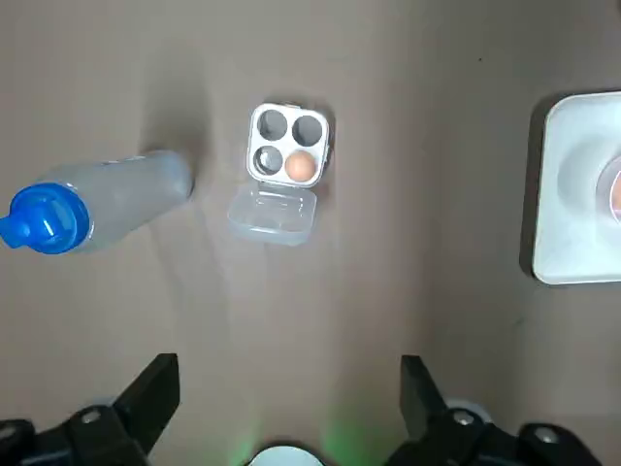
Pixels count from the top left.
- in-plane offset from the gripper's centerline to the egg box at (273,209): 1.9 inches left, then 1.8 inches up
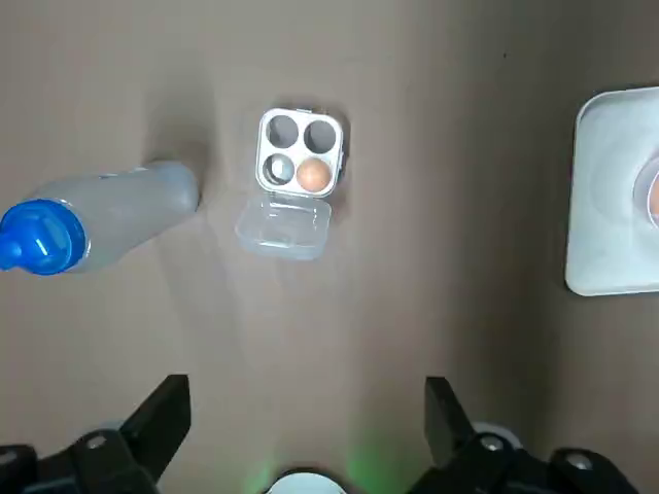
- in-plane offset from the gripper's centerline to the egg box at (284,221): 2.1 inches left, then 1.8 inches up
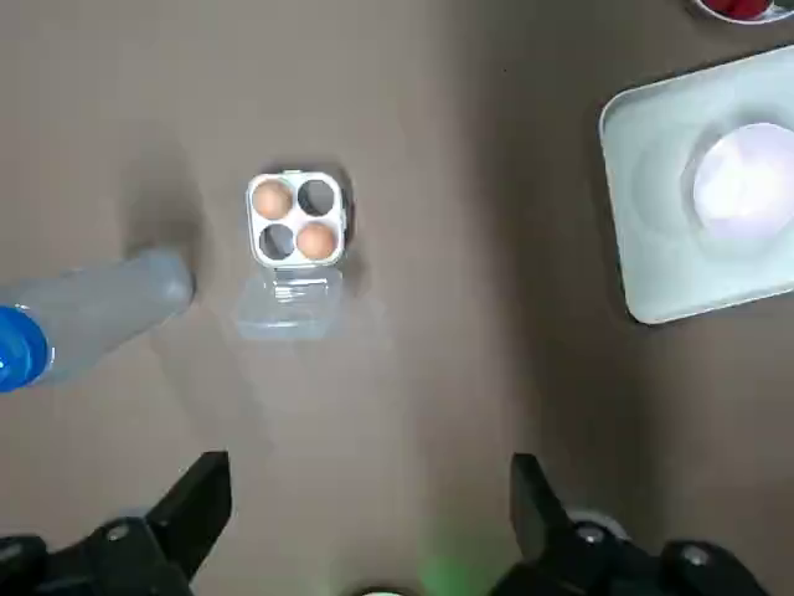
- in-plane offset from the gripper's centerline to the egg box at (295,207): 4.3 inches left, then 4.3 inches up
